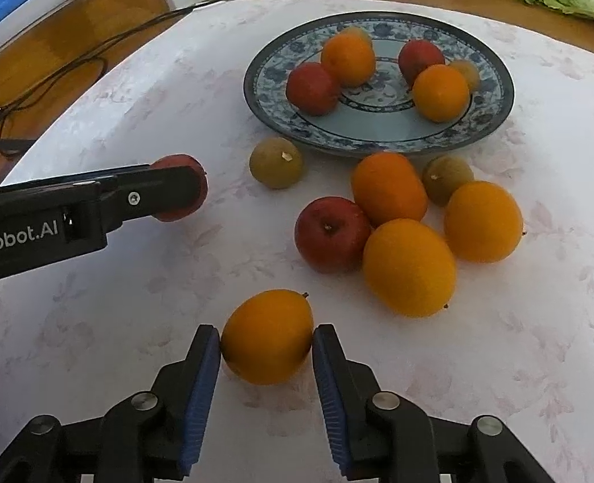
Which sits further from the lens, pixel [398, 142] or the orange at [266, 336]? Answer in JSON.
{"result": "pixel [398, 142]"}
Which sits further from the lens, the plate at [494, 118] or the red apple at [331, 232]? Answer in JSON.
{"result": "plate"}
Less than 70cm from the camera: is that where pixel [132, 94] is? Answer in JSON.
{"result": true}
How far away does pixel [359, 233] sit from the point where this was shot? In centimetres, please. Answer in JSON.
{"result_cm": 13.4}
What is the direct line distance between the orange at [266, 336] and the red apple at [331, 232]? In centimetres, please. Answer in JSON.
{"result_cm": 4.7}
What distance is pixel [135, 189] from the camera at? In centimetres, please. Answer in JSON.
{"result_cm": 12.0}
